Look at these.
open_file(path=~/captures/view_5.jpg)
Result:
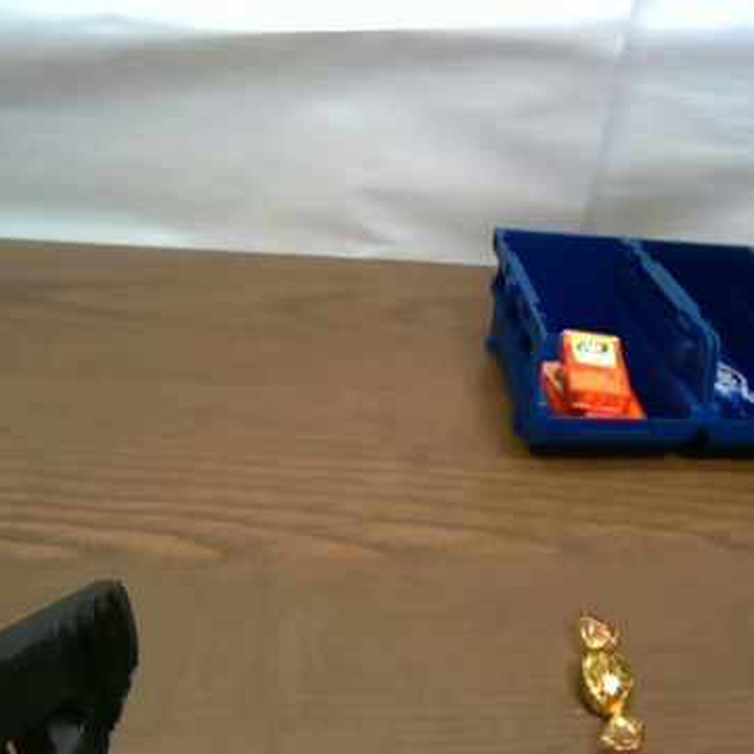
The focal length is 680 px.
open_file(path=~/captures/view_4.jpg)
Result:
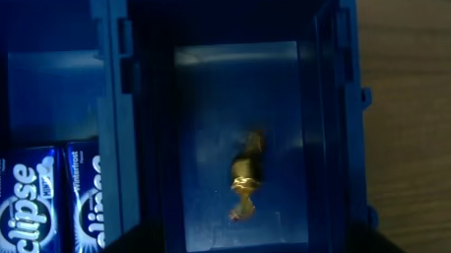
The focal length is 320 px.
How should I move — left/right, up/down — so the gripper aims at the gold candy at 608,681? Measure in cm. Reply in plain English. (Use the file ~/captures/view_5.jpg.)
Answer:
5.5 cm to the right and 15.0 cm down, then it's aligned.
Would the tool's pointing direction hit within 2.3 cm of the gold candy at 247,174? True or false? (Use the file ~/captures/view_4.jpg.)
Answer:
False.
